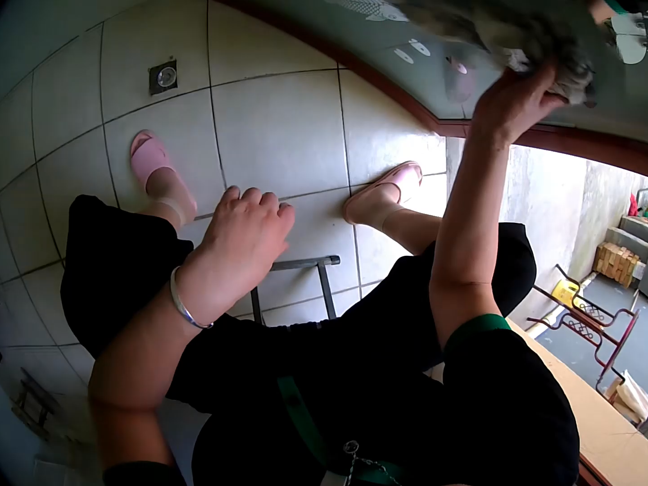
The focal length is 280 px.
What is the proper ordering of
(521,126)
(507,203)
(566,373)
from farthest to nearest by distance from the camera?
(507,203)
(566,373)
(521,126)

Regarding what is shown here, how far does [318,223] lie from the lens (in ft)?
2.433

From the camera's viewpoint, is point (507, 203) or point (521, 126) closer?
point (521, 126)

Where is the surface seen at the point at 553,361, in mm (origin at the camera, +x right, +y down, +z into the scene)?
(808, 440, 667)

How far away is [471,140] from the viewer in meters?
0.263

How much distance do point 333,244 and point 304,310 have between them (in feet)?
0.702

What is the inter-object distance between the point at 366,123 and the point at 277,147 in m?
0.238

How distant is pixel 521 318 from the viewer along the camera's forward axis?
121.0 centimetres

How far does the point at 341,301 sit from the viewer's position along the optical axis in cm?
86.1

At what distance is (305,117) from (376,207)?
279mm

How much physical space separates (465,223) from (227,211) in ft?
0.854

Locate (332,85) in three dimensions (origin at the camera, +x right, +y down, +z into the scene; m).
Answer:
(0.011, -0.385, 0.599)

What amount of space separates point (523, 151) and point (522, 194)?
0.179 meters

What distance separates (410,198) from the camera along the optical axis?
0.735 m

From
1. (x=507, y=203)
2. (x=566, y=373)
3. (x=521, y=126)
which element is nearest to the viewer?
(x=521, y=126)

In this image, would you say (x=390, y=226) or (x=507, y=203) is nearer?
(x=390, y=226)

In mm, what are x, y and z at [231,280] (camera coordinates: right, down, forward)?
(-79, 31, 225)

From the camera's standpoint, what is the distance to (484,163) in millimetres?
257

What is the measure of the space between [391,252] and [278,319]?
0.400m

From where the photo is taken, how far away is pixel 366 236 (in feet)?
2.556

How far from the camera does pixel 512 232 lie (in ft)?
1.316

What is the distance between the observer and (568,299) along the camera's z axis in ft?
3.624
